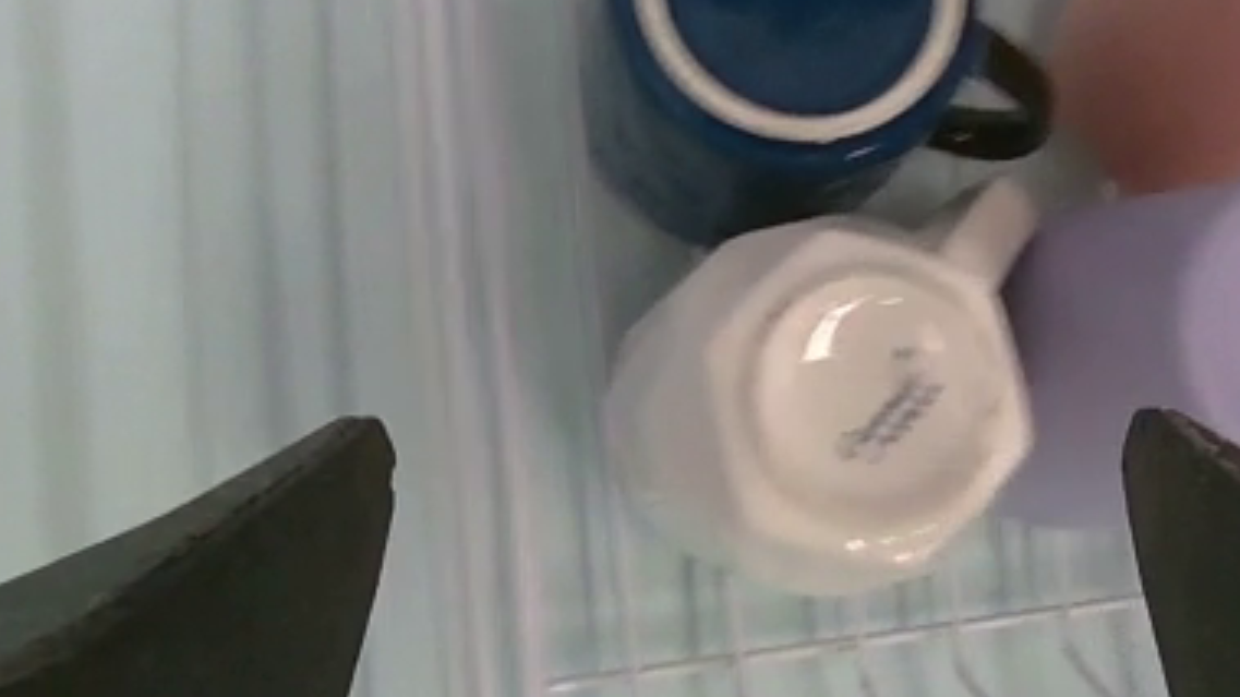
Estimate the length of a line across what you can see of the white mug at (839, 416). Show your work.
Actual span ~ 6.8 cm
Opposite edges: (800, 225), (874, 584)
Apparent span = sqrt((874 - 800)**2 + (584 - 225)**2) = 367 px
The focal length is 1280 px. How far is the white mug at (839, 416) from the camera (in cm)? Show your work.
Depth = focal length * actual span / apparent span = 1280 * 6.8 / 367 = 23.7 cm
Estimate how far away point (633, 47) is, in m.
0.27
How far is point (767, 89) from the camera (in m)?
0.27
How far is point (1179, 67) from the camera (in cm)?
31.6
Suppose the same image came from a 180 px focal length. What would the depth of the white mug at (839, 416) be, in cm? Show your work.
Depth = focal length * actual span / apparent span = 180 * 6.8 / 367 = 3.3 cm
